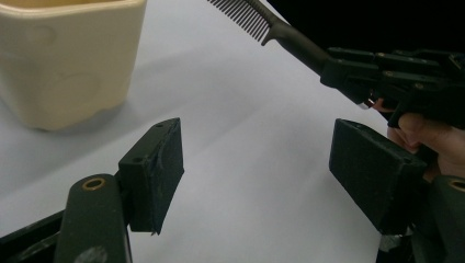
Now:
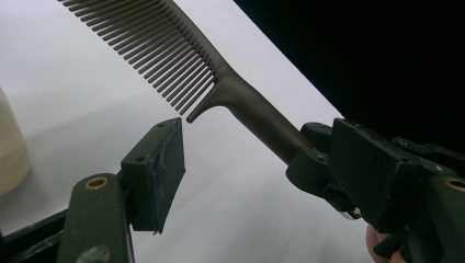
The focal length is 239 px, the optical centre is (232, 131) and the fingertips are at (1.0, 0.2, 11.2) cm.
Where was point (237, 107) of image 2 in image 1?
[285, 40]
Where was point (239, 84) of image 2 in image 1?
[285, 27]
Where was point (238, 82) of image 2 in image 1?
[284, 25]
